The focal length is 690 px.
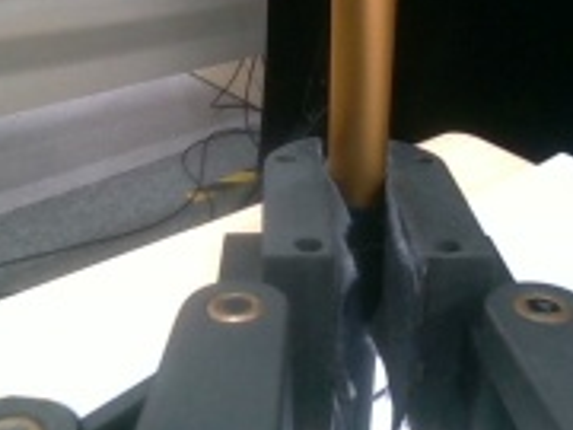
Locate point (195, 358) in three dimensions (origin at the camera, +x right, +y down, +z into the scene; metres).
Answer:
(-0.008, 0.013, 0.064)

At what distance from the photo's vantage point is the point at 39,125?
1.799 m

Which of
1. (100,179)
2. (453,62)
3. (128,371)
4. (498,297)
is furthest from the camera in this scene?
(100,179)

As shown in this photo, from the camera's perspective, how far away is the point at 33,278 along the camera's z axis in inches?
56.47

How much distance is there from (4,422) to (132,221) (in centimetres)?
162.5

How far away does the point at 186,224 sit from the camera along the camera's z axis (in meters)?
1.660

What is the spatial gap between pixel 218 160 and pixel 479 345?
187.4 centimetres

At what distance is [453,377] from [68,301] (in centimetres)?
35.1

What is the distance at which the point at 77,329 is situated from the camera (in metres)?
0.383

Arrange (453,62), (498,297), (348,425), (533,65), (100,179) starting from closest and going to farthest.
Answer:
(498,297) → (348,425) → (533,65) → (453,62) → (100,179)

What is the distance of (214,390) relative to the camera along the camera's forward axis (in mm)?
60

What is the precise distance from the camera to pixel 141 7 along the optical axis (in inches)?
61.39

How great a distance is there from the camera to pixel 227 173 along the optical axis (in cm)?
187.4

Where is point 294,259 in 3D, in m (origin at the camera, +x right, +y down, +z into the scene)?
(0.001, 0.005, 0.077)

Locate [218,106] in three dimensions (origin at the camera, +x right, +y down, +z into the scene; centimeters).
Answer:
(-21.1, -33.5, 211.4)

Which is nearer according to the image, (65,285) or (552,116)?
(65,285)

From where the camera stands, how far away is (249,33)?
1.836 meters

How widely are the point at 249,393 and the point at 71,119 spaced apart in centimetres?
191.4

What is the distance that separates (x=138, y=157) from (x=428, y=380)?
1833 millimetres

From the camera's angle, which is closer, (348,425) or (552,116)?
(348,425)

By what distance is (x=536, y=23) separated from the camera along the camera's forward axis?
1.206 meters

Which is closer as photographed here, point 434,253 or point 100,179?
point 434,253
